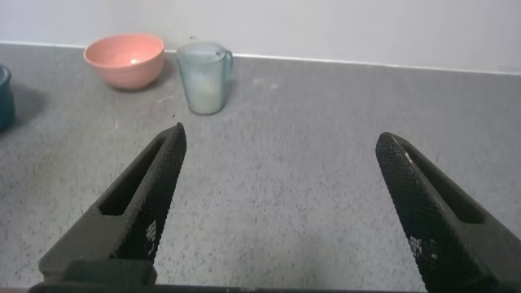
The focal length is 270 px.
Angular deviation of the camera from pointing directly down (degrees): 45
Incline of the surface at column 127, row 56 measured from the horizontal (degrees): 54
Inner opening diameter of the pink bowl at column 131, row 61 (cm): 13.6
